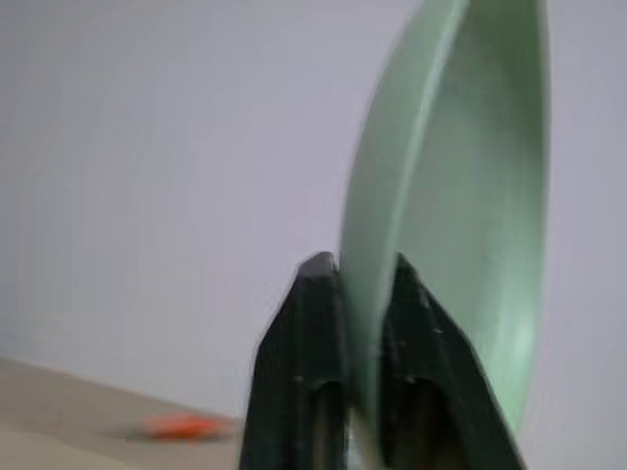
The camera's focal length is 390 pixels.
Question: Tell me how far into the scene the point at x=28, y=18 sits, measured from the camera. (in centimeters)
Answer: 81.6 cm.

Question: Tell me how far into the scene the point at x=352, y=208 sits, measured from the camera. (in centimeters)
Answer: 7.2 cm.

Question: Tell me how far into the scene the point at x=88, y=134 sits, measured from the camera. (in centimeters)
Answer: 80.9 cm.

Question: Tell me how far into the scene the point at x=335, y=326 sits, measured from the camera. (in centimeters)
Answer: 6.3 cm.

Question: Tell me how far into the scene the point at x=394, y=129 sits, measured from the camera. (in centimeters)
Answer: 6.6 cm.

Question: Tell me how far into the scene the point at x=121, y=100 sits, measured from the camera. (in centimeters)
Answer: 79.5 cm.

